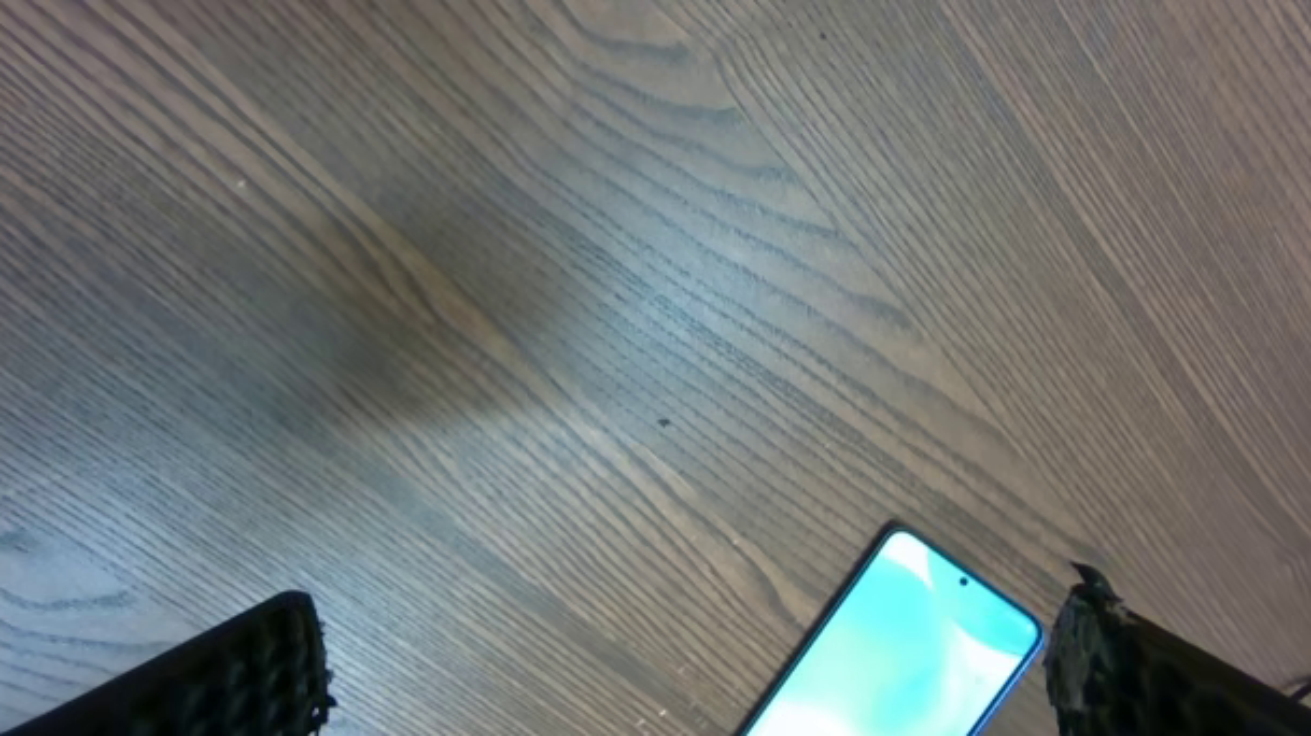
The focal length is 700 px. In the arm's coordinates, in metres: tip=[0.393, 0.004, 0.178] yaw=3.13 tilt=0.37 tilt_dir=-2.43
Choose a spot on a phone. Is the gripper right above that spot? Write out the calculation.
Phone: at (907, 666)
Where the gripper would land: (531, 371)
Offset right in the picture ≈ 0.182 m
Offset up in the picture ≈ -0.158 m
Picture right, in the arm's axes = (cos(yaw), sin(yaw)) = (cos(3.13), sin(3.13)) = (-1.000, 0.012)
Picture up, in the arm's axes = (-sin(yaw), cos(yaw)) = (-0.012, -1.000)
Move = offset right × picture right + offset up × picture up = 0.182 × (-1.000, 0.012) + (-0.158) × (-0.012, -1.000) = (-0.180, 0.160) m
Target = tip + move = (0.393, 0.004) + (-0.180, 0.160) = (0.213, 0.164) m
Length of the move = √((-0.180)² + 0.160²) = 0.241 m
Lined up (within 0.02 m)? 0.241 ≥ 0.02, so no
